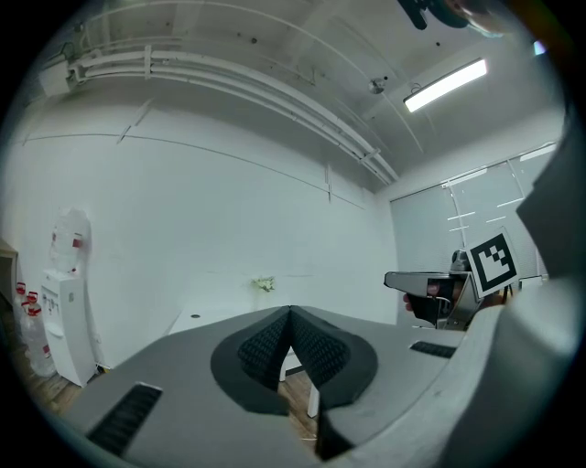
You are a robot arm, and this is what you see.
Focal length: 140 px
Would you say point (373, 293) lies more than 3 feet from where the camera is? Yes or no? -> yes
Can you tell how far point (327, 216) is from the camera? Answer in a sentence. -> The z-distance from the camera to point (327, 216) is 5.7 feet.
i need the depth for point (368, 175)
Answer in a sentence. -> In this image, the depth of point (368, 175) is roughly 9.1 feet.
Find the depth of point (272, 305). Answer in a sentence. -> In this image, the depth of point (272, 305) is roughly 3.8 feet.
Point (256, 282) is how far from the camera? Answer in a sentence. -> The camera is separated from point (256, 282) by 3.5 feet.
